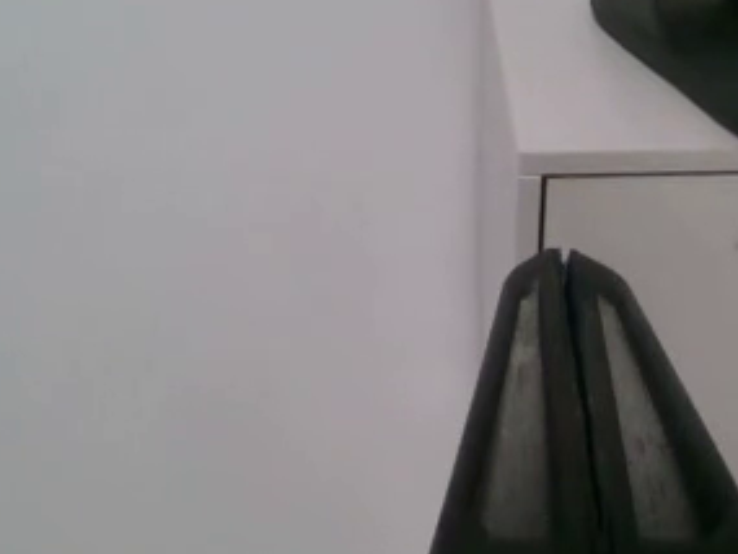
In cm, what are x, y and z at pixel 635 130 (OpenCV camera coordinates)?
(8.4, -4.7, 26.1)

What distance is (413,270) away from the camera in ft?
1.854

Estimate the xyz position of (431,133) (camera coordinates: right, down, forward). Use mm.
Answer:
(38, -86, 512)

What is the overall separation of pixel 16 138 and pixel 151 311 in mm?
136

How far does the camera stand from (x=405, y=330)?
59.2 cm

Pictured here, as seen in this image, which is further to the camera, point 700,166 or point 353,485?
point 353,485

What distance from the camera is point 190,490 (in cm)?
69.2

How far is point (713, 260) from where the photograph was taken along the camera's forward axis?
27.6 cm

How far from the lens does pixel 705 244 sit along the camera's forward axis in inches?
10.72

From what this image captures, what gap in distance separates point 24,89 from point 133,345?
18.5 centimetres

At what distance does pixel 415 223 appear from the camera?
1.790 ft

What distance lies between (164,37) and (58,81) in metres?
0.068

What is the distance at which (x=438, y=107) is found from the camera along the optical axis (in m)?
0.502

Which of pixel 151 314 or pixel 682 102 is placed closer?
pixel 682 102

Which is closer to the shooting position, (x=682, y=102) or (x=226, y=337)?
(x=682, y=102)

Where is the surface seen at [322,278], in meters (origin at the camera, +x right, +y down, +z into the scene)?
(-0.030, 0.001, 0.572)

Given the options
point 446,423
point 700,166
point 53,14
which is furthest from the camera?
point 446,423

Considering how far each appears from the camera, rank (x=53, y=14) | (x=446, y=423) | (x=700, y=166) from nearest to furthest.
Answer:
(x=700, y=166), (x=53, y=14), (x=446, y=423)

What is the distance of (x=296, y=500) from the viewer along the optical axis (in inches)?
27.36

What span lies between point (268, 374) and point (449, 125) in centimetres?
22.9

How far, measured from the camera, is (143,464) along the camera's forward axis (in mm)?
677

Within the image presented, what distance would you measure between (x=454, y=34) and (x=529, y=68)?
183 mm

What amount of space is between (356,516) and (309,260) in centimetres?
25.4
